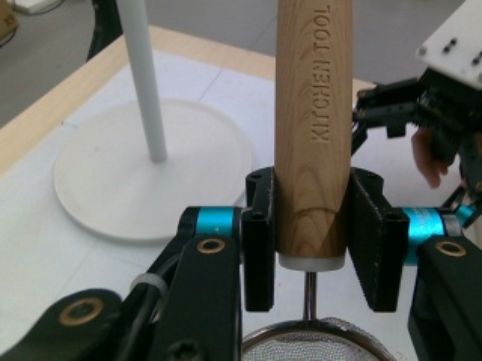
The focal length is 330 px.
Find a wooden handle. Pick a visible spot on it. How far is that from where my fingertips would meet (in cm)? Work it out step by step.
Where the fingertips would meet: pixel (308, 202), depth ≈ 11.4 cm
Wooden handle: pixel (312, 166), depth ≈ 8.1 cm
Forward = object depth − fingertip depth = 8.1 − 11.4 = -3.3 cm
Right of the fingertips ≈ -0.2 cm
Down from the fingertips ≈ -1.1 cm
Straight-line distance = √(forward² + right² + down²) = √((-3.3)² + (-0.2)² + (-1.1)²) = 3.5 cm
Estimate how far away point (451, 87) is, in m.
0.258
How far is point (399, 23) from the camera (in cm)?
229.0
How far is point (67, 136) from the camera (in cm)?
38.2
